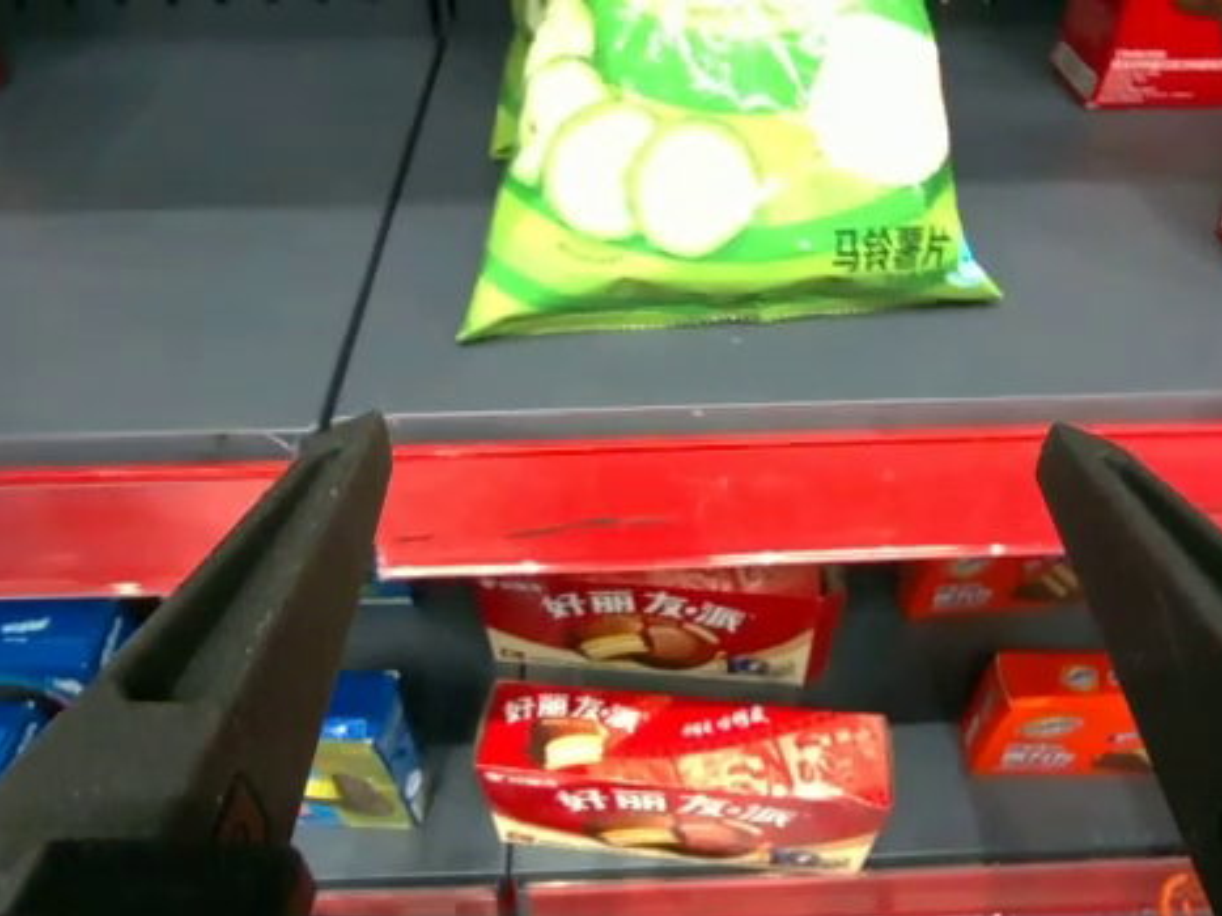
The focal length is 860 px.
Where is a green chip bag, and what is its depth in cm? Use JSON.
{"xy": [731, 179], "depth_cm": 25.1}
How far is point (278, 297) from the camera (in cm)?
29.8
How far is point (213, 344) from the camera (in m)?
0.28
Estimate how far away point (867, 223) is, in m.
0.26
